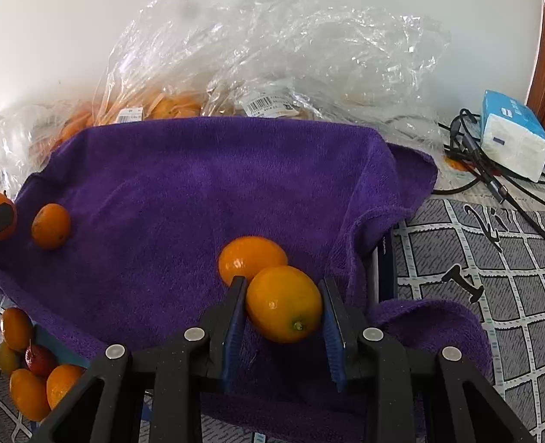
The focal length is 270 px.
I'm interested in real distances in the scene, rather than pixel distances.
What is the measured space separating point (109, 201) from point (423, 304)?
0.241 meters

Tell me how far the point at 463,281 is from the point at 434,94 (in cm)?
31.3

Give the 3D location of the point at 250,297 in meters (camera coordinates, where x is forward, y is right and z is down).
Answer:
(0.103, -0.009, 0.030)

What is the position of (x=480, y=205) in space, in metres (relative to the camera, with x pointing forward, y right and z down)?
(0.175, 0.176, -0.013)

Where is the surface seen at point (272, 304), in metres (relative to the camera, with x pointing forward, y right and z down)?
(0.096, 0.000, 0.031)

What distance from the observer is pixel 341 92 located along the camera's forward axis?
0.265 m

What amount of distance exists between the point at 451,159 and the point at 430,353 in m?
0.238

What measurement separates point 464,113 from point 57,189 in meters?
0.537

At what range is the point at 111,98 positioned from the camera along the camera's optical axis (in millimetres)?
291

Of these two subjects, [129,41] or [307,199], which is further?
[129,41]

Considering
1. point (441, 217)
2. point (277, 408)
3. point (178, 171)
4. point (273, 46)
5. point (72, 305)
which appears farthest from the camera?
point (273, 46)

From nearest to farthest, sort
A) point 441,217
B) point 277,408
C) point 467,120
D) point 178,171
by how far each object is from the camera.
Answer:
point 277,408, point 441,217, point 178,171, point 467,120

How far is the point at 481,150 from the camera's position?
222mm

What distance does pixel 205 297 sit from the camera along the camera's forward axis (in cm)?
14.4

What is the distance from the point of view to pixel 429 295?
135 mm

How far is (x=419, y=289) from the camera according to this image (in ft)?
0.455

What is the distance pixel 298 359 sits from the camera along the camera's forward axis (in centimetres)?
11.6

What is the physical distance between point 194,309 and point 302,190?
0.114 m

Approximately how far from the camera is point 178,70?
28.3 cm

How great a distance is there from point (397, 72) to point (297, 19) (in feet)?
0.419

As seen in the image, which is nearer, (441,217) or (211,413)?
(211,413)

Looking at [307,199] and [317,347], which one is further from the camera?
[307,199]

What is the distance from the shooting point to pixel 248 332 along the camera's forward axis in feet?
0.412
